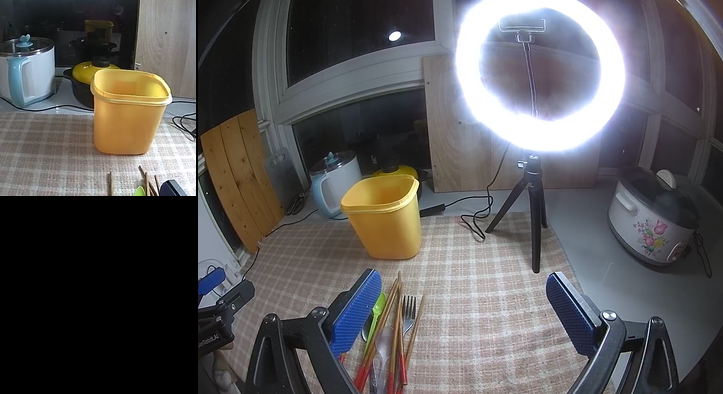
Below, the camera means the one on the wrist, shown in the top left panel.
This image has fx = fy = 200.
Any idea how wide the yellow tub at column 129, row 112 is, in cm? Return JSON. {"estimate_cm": 12.6}
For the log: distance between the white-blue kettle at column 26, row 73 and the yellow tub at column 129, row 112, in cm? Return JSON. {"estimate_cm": 28.4}
